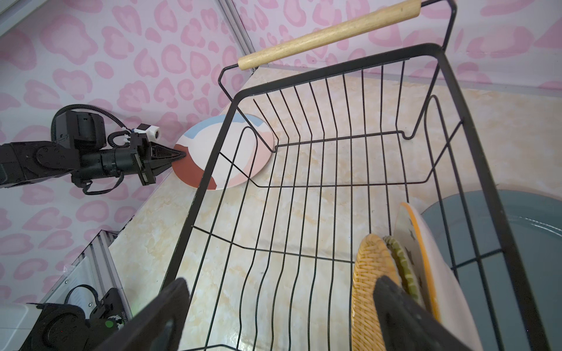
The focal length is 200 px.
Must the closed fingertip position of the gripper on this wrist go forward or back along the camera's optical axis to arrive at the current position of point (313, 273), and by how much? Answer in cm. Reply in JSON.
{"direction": "forward", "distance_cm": 22.0}

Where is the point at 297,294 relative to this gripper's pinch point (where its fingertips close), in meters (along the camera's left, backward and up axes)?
(-0.029, -0.214, -0.123)

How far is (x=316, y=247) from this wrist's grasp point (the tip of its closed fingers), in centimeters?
24.9

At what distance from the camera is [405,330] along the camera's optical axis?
0.069 m

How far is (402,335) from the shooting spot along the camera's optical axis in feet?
0.238

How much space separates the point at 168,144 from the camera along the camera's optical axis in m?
0.654

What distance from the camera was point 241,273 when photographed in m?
0.358

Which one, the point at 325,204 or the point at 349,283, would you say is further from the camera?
the point at 325,204

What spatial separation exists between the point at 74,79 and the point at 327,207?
24.68 inches

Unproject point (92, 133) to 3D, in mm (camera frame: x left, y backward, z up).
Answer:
(380, -399, 83)

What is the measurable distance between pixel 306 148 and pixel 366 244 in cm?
27.1

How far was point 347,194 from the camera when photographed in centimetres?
35.4

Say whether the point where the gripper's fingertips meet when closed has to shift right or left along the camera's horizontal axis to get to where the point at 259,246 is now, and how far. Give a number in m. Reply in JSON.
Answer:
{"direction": "left", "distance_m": 0.037}

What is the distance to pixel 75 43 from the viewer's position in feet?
1.433

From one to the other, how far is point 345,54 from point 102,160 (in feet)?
1.980

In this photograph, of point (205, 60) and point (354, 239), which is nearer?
point (354, 239)

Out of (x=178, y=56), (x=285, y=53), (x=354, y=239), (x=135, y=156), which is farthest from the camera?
(x=178, y=56)

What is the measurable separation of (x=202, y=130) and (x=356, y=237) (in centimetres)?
45.4

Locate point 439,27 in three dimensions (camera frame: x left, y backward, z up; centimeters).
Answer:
(-28.8, -35.4, 25.2)

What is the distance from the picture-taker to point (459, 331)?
93mm

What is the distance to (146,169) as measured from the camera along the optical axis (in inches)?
17.03

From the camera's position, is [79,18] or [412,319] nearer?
[412,319]

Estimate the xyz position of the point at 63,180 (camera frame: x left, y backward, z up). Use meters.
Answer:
(0.550, -0.499, -0.009)

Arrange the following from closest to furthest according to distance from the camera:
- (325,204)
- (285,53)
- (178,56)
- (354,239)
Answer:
1. (285,53)
2. (354,239)
3. (325,204)
4. (178,56)

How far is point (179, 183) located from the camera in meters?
0.561

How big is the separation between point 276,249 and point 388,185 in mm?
220

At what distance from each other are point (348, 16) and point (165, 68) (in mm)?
505
